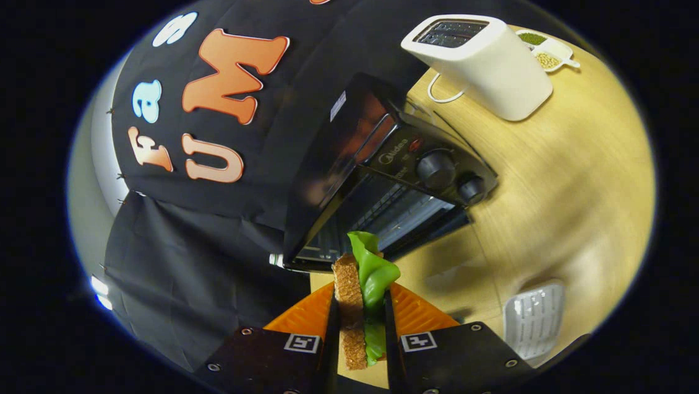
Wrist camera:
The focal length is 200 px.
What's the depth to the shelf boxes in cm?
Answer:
no shelf boxes in this image
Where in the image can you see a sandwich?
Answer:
(359, 303)
